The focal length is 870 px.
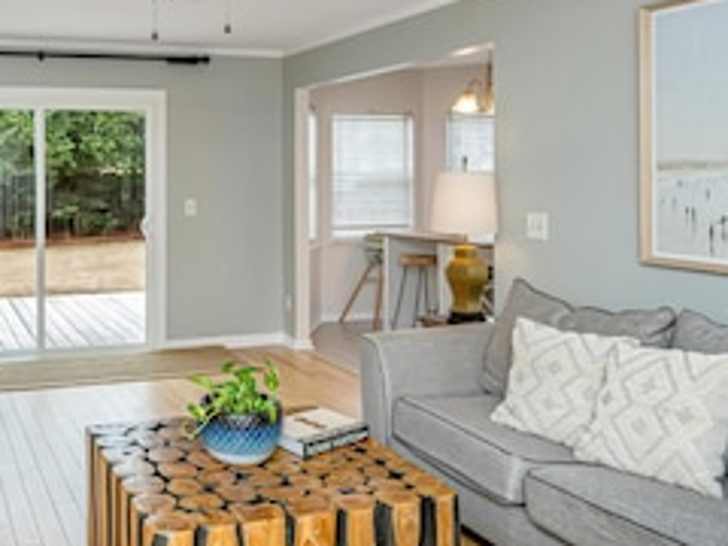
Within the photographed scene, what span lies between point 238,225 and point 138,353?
129 cm

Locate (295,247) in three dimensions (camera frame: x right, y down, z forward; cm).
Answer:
(-57, -21, 683)

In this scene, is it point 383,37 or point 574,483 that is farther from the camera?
point 383,37

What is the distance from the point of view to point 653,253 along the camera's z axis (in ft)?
12.3

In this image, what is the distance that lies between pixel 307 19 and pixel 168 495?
12.2 feet

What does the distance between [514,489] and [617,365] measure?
0.55 m

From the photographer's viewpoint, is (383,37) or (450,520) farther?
(383,37)

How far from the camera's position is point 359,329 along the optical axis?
7.96 metres

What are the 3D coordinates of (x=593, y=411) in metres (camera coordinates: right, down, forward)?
(0.74, 0.45, 3.15)

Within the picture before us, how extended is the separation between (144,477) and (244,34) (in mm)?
4062

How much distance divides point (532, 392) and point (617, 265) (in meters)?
0.86

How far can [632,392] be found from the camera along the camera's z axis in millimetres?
3056

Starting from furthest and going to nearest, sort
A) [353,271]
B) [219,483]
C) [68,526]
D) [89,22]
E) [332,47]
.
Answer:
[353,271] > [332,47] > [89,22] > [68,526] > [219,483]

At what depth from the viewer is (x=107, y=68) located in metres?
6.24

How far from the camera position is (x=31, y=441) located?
4.42 metres

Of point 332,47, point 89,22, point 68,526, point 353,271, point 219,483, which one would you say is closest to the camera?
point 219,483

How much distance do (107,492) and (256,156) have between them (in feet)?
14.6

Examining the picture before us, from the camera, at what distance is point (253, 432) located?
2.76 metres

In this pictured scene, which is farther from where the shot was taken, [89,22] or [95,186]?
[95,186]

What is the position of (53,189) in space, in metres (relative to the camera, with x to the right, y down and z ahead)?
(-2.33, -0.62, 6.20)

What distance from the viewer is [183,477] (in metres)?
2.66

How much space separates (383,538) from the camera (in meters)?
2.58

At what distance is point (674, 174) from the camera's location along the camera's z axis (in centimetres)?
363
